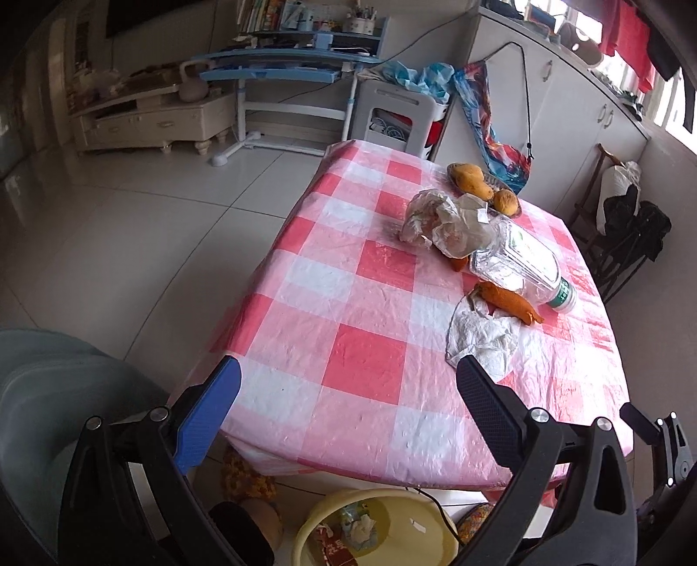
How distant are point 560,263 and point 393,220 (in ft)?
1.000

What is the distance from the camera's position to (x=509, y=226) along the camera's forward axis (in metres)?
0.226

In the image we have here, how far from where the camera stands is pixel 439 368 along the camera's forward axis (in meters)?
0.200

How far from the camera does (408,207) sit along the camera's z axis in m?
0.294

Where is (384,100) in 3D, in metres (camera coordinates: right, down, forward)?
(0.163, -0.801, 0.970)

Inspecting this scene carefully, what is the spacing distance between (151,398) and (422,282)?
0.454 metres

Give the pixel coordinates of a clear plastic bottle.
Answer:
(518,264)

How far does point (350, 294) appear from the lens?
0.761ft

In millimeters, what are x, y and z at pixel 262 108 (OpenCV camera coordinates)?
(-436, -908, 1132)

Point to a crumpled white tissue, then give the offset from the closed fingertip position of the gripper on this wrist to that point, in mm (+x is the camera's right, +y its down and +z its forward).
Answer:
(483, 340), offset (123, 16, 84)

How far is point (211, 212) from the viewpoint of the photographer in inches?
35.98

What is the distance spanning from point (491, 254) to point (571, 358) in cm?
16.9

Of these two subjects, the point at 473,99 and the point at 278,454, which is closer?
the point at 278,454

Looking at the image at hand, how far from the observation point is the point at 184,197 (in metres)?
0.953

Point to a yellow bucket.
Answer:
(313, 531)

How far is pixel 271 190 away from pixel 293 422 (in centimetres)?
105.7

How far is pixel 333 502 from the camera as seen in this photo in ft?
0.829

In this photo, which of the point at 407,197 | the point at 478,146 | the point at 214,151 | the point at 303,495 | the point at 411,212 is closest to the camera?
the point at 411,212

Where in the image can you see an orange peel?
(509, 303)

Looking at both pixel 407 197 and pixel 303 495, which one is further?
pixel 303 495

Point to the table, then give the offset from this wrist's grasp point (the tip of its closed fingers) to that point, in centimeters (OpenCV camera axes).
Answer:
(370,305), offset (2.0, -1.6, 9.8)

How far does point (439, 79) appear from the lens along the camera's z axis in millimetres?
829
